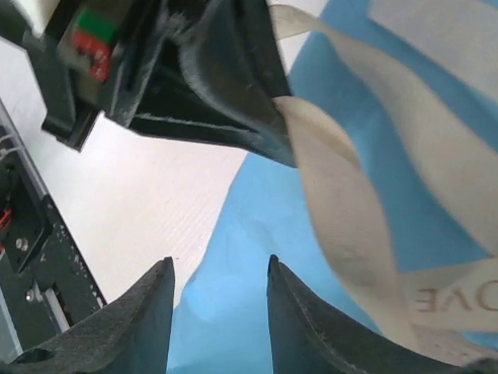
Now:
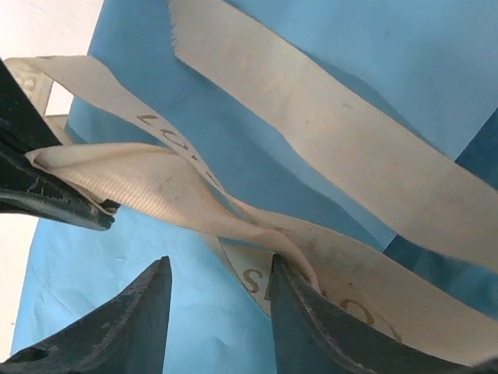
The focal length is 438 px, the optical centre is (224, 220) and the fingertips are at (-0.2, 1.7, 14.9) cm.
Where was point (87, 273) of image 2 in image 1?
[274, 207]
